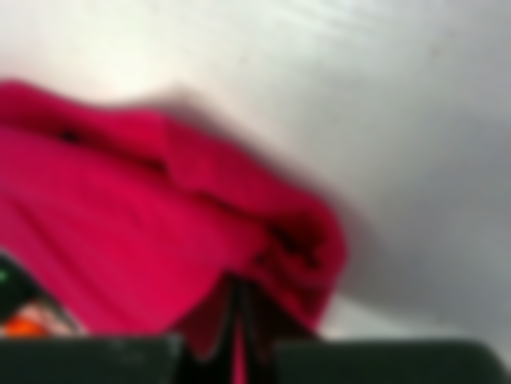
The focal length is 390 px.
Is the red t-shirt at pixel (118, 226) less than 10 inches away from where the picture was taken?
Yes.

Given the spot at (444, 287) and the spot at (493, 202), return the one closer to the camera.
The spot at (493, 202).

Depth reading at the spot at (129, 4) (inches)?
4.0 inches.

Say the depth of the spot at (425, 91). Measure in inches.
3.0 inches.

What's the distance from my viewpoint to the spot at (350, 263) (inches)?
4.7 inches.

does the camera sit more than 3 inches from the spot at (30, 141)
Yes.

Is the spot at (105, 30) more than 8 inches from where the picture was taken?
No.

